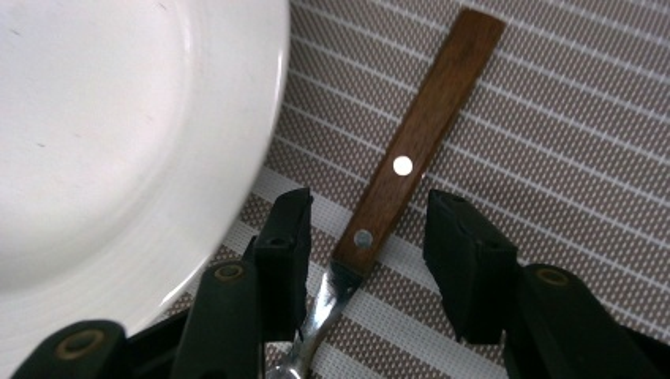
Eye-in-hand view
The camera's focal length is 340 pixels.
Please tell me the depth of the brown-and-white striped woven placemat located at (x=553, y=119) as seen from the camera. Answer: I'd say 4.9 inches.
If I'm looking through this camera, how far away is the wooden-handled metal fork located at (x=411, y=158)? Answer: I'd estimate 4.7 inches.
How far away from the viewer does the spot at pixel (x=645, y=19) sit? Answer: Estimated at 4.9 inches.
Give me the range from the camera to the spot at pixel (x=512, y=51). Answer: Approximately 5.1 inches.
